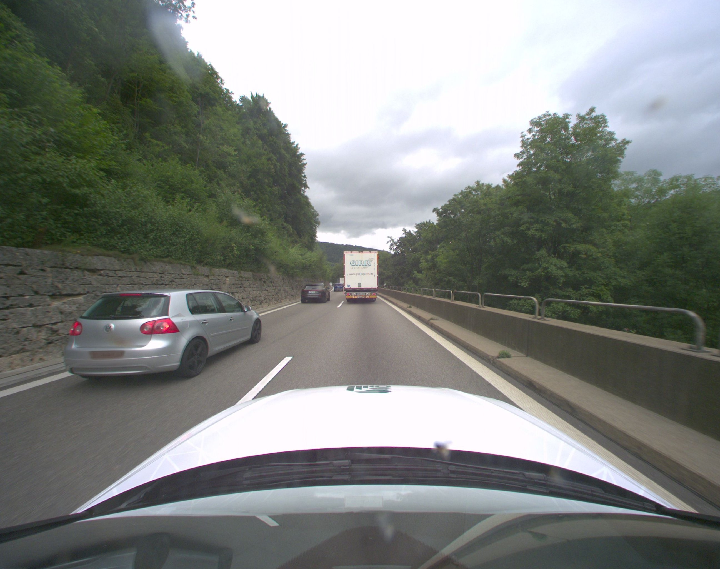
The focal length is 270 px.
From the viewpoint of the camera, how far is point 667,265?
13.3m

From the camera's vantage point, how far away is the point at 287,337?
7859 mm

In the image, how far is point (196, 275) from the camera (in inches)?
425

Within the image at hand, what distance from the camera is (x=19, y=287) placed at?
5.13 metres

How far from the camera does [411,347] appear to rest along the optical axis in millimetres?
6418

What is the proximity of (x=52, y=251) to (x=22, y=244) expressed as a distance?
1.57 ft

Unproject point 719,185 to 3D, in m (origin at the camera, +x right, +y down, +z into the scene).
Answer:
(22.58, -6.12, 17.16)

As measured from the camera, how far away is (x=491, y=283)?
21906 millimetres

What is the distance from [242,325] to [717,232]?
55.3ft

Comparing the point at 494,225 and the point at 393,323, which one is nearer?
the point at 393,323

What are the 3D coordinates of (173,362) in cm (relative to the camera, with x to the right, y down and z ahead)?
(-285, 117, 400)

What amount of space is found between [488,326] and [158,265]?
1024 cm

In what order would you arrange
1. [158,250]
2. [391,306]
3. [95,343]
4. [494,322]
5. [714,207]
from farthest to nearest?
[391,306]
[714,207]
[158,250]
[494,322]
[95,343]

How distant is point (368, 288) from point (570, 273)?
460 inches

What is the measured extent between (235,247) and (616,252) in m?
18.5

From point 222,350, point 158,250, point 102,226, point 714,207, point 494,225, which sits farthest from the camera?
point 494,225

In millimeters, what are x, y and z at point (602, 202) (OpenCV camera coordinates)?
(12319, -4108, 13965)

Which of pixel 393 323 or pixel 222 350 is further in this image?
pixel 393 323

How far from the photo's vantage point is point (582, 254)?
13.2m

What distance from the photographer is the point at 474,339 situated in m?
6.62

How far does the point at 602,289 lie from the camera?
11401 millimetres

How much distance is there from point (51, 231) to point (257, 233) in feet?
37.5
